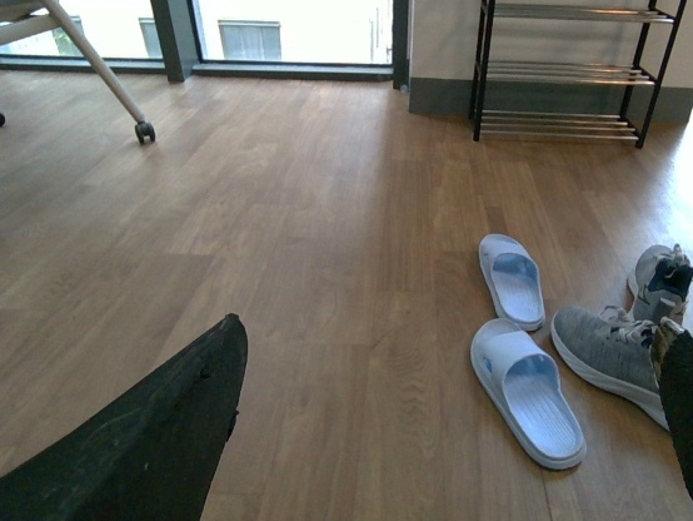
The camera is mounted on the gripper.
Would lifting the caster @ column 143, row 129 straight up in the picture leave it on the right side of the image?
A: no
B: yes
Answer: A
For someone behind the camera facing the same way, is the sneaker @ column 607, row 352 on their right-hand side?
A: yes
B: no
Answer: A
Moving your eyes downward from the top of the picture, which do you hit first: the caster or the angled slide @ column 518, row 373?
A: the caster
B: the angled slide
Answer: A
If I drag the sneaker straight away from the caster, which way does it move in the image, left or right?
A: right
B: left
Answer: A
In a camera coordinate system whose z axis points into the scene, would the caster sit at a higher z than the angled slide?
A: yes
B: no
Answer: A
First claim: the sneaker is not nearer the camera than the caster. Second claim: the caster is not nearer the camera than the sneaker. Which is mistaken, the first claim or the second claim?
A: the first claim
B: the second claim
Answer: A
